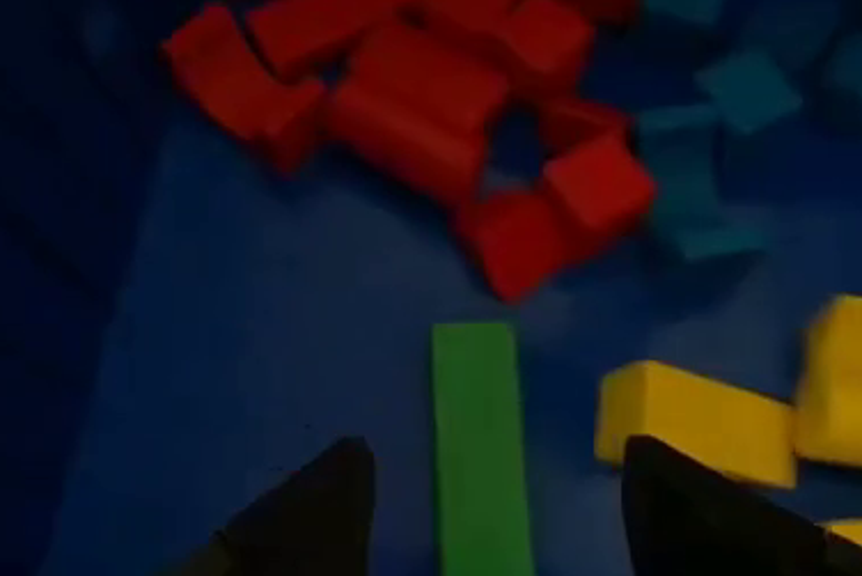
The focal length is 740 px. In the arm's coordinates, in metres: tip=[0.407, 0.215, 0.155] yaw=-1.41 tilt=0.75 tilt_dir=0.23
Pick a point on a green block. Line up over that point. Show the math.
Green block: at (487, 561)
Going straight down, the gripper lands at: (496, 566)
Error right in the picture: about -0.003 m
Error up in the picture: about 0.001 m
Picture right, in the arm's axes = (cos(yaw), sin(yaw)) = (cos(-1.41), sin(-1.41)) = (0.160, -0.987)
Picture up, in the arm's axes = (-sin(yaw), cos(yaw)) = (0.987, 0.160)
Move = error right * picture right + error up * picture up = -0.003 * (0.160, -0.987) + 0.001 * (0.987, 0.160) = (0.001, 0.003) m
Goal = tip + move = (0.407, 0.215) + (0.001, 0.003) = (0.408, 0.218) m
Length of the move = sqrt(0.001^2 + 0.003^2) = 0.003 m
Already lined up (within 0.02 m)? 0.003 < 0.02, so yes
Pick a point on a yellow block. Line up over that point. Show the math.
Yellow block: at (716, 421)
Going straight down, the gripper lands at: (496, 566)
Error right in the picture: about 0.073 m
Error up in the picture: about 0.045 m
Picture right, in the arm's axes = (cos(yaw), sin(yaw)) = (cos(-1.41), sin(-1.41)) = (0.160, -0.987)
Picture up, in the arm's axes = (-sin(yaw), cos(yaw)) = (0.987, 0.160)
Move = error right * picture right + error up * picture up = 0.073 * (0.160, -0.987) + 0.045 * (0.987, 0.160) = (0.056, -0.065) m
Goal = tip + move = (0.407, 0.215) + (0.056, -0.065) = (0.463, 0.150) m
Length of the move = sqrt(0.056^2 + (-0.065)^2) = 0.086 m
Already lined up (within 0.02 m)? 0.086 >= 0.02, so no
